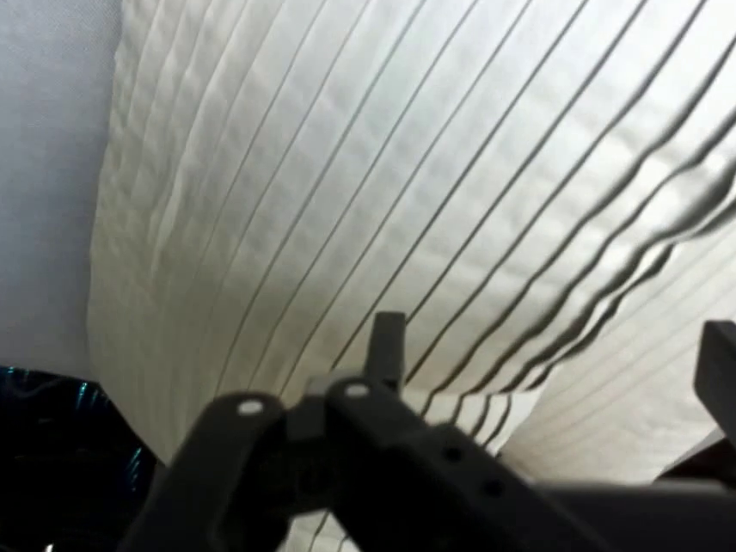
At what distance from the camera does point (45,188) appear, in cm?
About 38.8 cm

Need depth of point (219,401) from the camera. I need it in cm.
About 11.6 cm

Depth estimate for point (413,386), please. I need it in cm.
About 22.8 cm

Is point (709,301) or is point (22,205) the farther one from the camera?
Point (22,205)

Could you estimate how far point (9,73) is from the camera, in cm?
About 33.4 cm

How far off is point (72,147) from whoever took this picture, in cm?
About 37.0 cm

